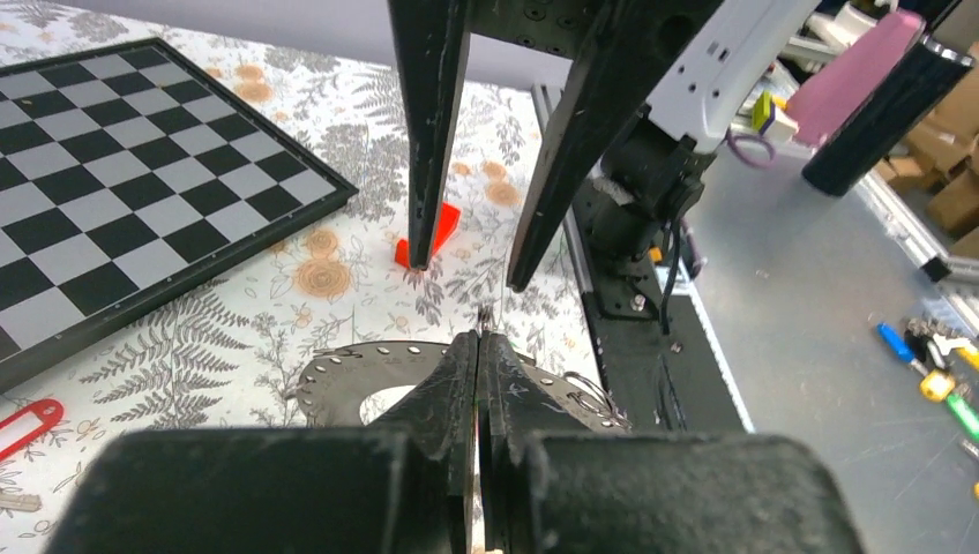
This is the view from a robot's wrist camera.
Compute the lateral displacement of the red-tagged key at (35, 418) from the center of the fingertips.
Approximately 27.6 cm to the left.
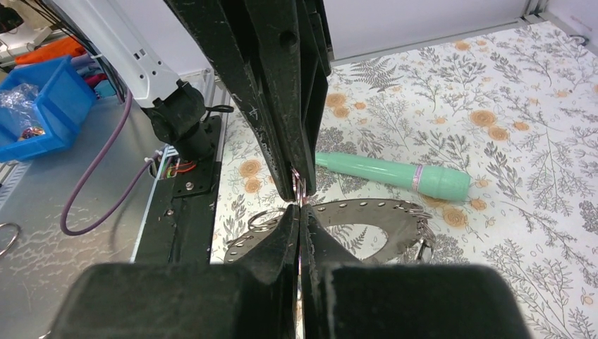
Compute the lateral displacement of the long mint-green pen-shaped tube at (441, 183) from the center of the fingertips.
Approximately 18.5 cm to the right.
